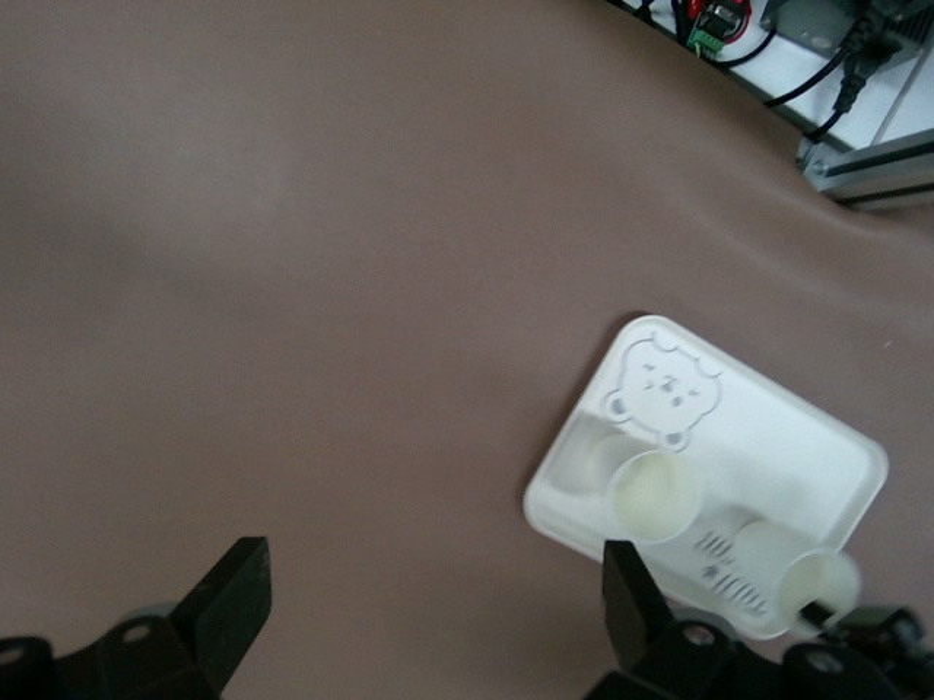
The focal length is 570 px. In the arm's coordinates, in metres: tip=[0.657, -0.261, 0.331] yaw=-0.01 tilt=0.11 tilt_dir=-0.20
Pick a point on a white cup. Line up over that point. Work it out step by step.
White cup: at (653, 499)
Where the gripper would land: (418, 387)
Offset right in the picture ≈ 0.196 m
Offset up in the picture ≈ -0.098 m
Picture right, in the arm's axes = (cos(yaw), sin(yaw)) = (cos(-0.01), sin(-0.01)) = (1.000, -0.010)
Picture up, in the arm's axes = (-sin(yaw), cos(yaw)) = (0.010, 1.000)
Move = offset right × picture right + offset up × picture up = 0.196 × (1.000, -0.010) + (-0.098) × (0.010, 1.000) = (0.195, -0.100) m
Goal = tip + move = (0.657, -0.261) + (0.195, -0.100) = (0.852, -0.361) m
Length of the move = √(0.195² + (-0.100)²) = 0.219 m
Lined up already (within 0.02 m)? 0.219 ≥ 0.02, so no
